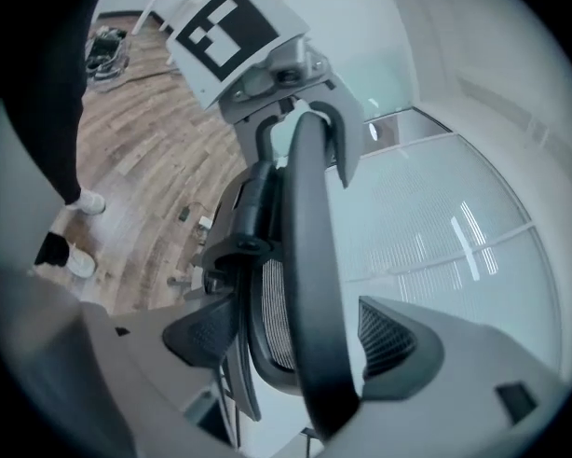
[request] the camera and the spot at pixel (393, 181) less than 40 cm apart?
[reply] no
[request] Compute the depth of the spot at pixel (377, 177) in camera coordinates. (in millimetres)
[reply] approx. 1052 mm
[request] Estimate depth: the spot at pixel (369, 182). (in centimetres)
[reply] approx. 108.5 cm
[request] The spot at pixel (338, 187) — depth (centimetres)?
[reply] approx. 126.6 cm
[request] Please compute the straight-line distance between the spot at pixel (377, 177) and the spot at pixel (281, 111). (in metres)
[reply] approx. 1.294 m
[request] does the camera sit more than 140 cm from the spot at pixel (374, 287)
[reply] no
